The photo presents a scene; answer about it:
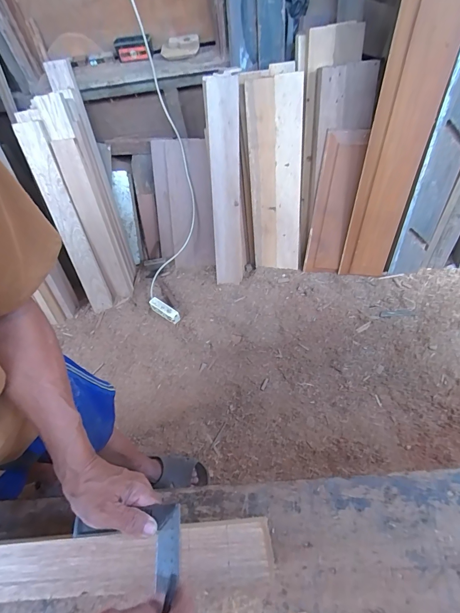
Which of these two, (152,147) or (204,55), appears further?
(152,147)

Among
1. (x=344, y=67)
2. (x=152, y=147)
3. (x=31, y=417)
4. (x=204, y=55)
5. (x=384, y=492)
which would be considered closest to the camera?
(x=31, y=417)

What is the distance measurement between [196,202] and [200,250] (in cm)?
21.3

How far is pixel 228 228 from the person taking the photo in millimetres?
1307

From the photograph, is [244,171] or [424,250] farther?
[424,250]

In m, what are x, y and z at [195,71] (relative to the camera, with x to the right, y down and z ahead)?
(-0.124, -0.840, 1.135)

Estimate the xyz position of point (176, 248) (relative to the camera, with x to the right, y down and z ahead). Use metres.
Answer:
(-0.259, -0.277, 1.526)

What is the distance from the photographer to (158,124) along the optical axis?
129.2 centimetres

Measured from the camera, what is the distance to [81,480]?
1.223 feet

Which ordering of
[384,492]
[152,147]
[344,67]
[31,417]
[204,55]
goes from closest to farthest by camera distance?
[31,417], [384,492], [344,67], [204,55], [152,147]

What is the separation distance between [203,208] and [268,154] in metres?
0.36

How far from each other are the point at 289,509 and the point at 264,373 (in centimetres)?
78.8

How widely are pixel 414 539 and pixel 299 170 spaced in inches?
46.33

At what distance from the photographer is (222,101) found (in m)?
1.01

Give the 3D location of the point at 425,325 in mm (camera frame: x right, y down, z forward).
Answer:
(805, 78, 1305)

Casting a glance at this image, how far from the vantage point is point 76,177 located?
3.763ft

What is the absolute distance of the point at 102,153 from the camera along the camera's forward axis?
1.33 meters

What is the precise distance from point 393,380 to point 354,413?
21.3 centimetres

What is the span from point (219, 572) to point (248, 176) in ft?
3.93

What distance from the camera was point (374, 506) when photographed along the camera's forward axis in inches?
17.44

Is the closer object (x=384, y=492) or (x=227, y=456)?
(x=384, y=492)

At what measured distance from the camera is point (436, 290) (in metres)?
1.40

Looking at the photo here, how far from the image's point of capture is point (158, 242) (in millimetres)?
1574
